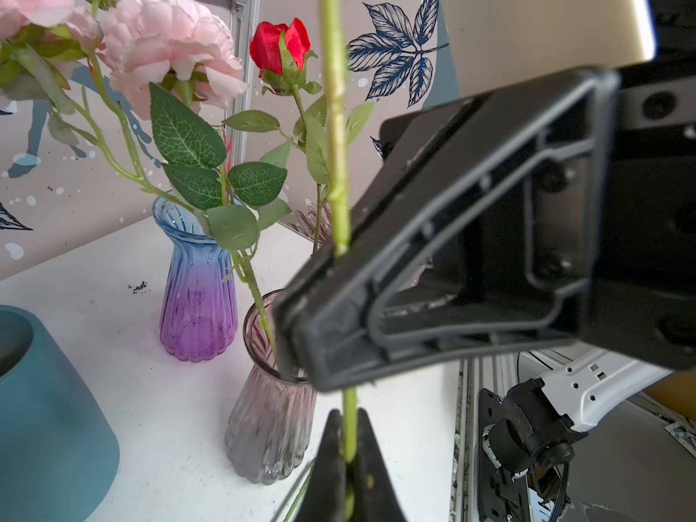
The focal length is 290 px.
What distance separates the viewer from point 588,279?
0.075 meters

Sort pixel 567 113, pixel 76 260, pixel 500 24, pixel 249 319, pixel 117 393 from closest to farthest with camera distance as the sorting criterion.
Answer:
pixel 567 113, pixel 500 24, pixel 249 319, pixel 117 393, pixel 76 260

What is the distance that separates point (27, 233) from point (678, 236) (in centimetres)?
69.4

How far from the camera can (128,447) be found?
13.32 inches

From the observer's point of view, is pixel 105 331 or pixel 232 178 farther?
pixel 105 331

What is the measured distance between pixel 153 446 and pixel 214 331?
135 mm

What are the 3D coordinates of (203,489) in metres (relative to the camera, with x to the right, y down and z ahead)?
(-0.163, 0.239, 0.333)

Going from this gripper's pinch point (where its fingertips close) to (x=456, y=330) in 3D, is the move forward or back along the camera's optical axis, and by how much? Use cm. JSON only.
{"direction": "back", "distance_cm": 3.0}

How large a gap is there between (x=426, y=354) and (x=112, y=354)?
1.610 feet

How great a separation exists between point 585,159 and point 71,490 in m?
0.397

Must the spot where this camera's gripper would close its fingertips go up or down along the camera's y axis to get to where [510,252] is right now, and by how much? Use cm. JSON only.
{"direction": "up", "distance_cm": 5.1}

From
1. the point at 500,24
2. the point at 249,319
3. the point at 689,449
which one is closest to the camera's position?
the point at 500,24

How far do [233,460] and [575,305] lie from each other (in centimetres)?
39.0

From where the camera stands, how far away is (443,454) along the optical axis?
0.451 meters

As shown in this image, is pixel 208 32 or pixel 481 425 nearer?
pixel 208 32

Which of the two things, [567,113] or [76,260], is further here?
[76,260]

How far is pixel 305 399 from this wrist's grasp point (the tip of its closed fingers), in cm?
21.9

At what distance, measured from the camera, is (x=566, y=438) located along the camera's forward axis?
1.205 feet

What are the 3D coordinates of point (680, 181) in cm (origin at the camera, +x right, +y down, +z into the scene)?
(7.7, -1.7, 6.8)

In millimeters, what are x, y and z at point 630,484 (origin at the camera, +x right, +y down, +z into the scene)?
(478, 354, 508)

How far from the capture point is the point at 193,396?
1.304 ft

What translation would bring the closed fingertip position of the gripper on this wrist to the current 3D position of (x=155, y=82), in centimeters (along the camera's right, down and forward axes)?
(-10.6, -14.2, 6.6)

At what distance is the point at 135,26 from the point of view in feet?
0.499

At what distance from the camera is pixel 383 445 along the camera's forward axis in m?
0.432

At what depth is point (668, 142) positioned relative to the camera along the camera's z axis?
70 millimetres

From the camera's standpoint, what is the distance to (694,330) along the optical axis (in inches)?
2.65

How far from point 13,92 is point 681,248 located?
28.3cm
